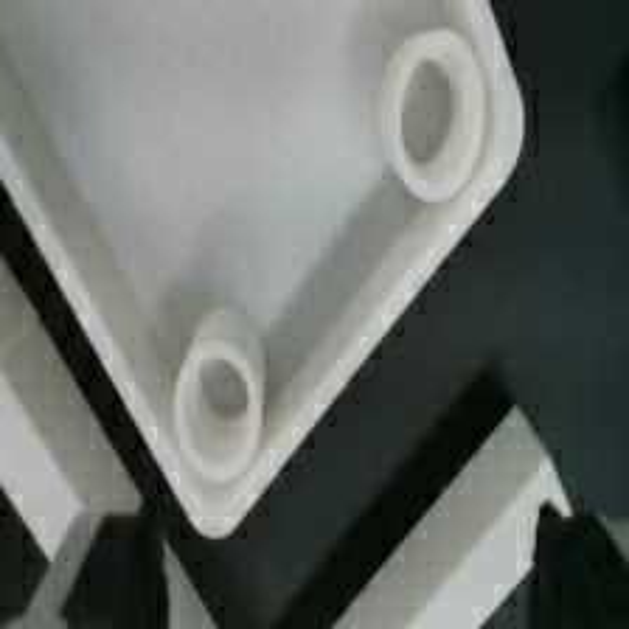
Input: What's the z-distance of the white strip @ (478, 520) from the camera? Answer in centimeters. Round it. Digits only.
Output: 19
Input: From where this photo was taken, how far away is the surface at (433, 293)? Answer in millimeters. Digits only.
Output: 198
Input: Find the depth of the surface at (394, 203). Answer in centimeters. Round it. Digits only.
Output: 19
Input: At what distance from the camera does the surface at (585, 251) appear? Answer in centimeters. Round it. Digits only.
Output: 20
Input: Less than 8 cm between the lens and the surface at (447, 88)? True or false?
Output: false
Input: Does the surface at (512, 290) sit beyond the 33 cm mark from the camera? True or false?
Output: false
